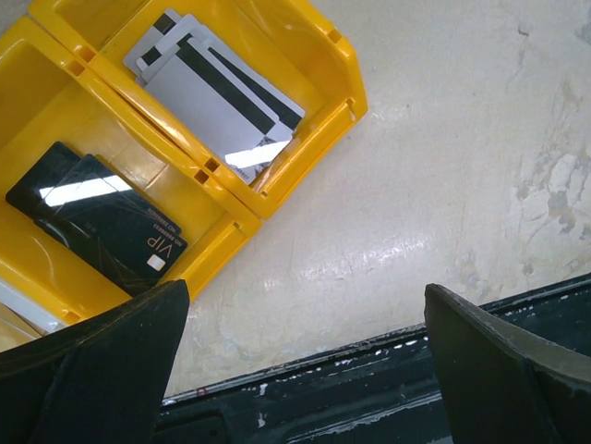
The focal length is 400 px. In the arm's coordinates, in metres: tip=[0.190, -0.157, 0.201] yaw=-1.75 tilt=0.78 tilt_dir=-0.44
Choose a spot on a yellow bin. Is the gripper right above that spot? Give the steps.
Yellow bin: at (280, 34)
Spot straight below the gripper: (258, 232)
Gap right in the image ~ 0.014 m
Gap up in the image ~ 0.149 m
Image right, in the arm's axes = (cos(yaw), sin(yaw)) = (cos(-1.75), sin(-1.75)) = (-0.178, -0.984)
Image up, in the arm's axes = (-sin(yaw), cos(yaw)) = (0.984, -0.178)
Move = gap right * image right + gap up * image up = 0.014 * (-0.178, -0.984) + 0.149 * (0.984, -0.178) = (0.144, -0.040) m
Goal = tip + move = (0.190, -0.157) + (0.144, -0.040) = (0.334, -0.197) m
Length of the move = sqrt(0.144**2 + (-0.040)**2) = 0.149 m
Lined up (within 0.02 m)? 0.149 >= 0.02, so no
